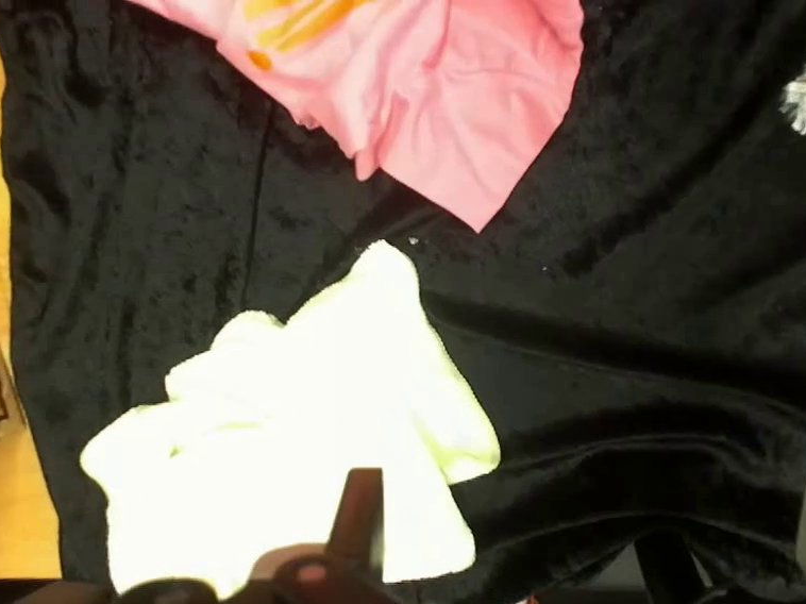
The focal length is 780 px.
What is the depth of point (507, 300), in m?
0.441
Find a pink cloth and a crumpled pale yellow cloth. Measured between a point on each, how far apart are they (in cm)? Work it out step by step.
Pink cloth: pixel (425, 97), depth ≈ 39.1 cm
Crumpled pale yellow cloth: pixel (287, 426), depth ≈ 43.9 cm
Difference across the image ≈ 18.6 cm
Depth difference = 43.9 − 39.1 = 4.8 cm
Total distance = √(difference across the image² + depth difference²) = √(18.6² + 4.8²) = 19.2 cm
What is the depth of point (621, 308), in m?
0.435
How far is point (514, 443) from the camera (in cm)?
45.8
